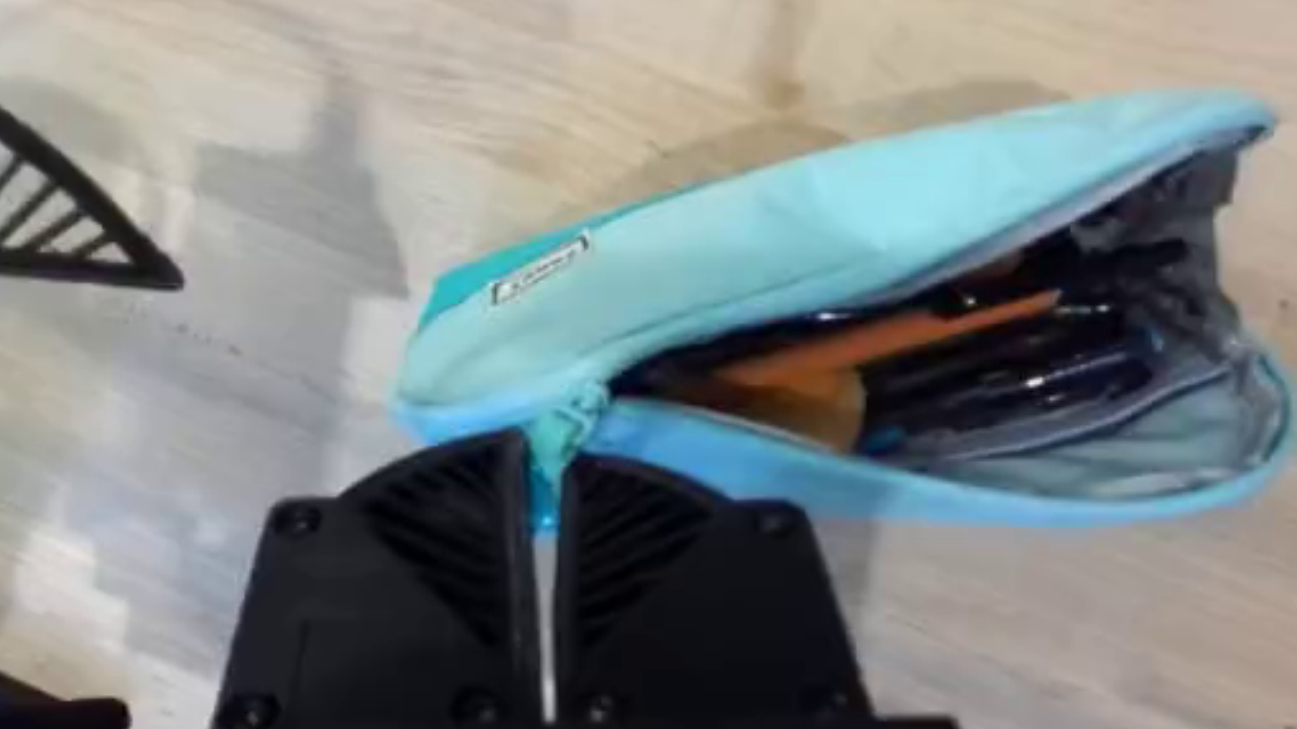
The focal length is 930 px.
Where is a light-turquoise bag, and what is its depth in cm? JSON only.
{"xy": [834, 230], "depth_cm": 22.8}
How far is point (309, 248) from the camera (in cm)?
32.5
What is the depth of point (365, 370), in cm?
32.5
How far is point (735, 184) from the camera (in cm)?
24.2
